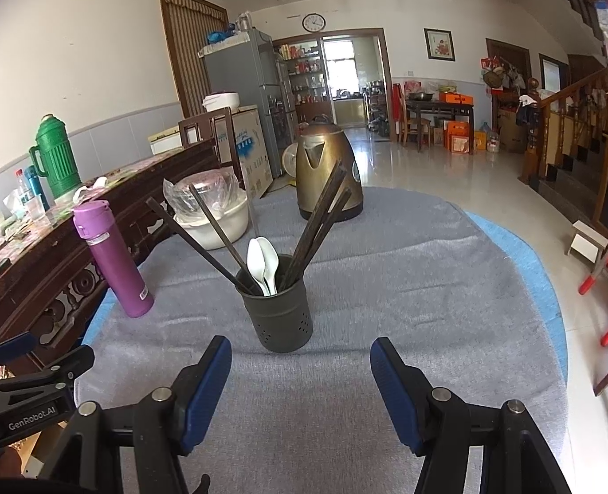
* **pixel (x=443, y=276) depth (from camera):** 39.2 centimeters
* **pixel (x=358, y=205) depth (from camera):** 60.3 centimeters
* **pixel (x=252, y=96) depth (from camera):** 254.5 centimeters
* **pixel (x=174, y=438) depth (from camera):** 5.7 centimeters
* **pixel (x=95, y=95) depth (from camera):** 118.9 centimeters
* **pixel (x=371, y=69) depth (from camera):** 377.2 centimeters
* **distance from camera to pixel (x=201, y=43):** 229.1 centimeters
